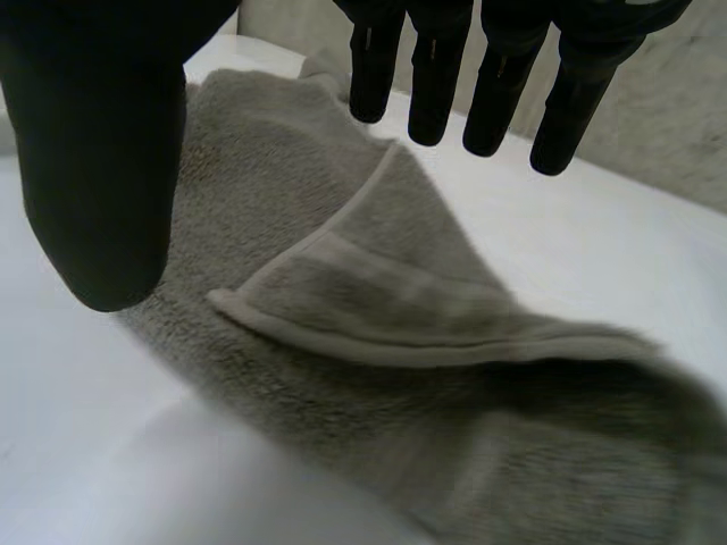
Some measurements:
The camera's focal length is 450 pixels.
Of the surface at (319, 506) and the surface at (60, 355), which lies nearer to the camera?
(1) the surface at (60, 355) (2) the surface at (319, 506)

2

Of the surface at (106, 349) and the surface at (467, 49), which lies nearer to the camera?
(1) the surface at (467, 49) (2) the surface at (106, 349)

2

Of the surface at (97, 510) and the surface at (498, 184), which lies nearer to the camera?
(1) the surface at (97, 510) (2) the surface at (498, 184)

1

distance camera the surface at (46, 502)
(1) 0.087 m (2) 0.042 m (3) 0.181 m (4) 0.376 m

3

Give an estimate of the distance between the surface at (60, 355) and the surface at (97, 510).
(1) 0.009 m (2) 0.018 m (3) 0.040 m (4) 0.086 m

4

